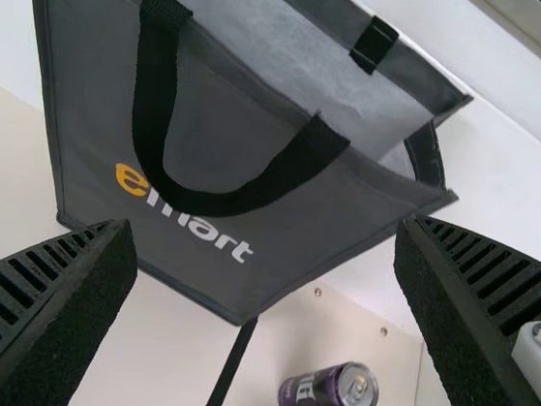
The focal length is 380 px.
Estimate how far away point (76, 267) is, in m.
0.088
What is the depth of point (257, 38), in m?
0.336
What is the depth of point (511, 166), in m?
0.382
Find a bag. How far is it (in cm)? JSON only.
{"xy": [98, 116], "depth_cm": 30.7}
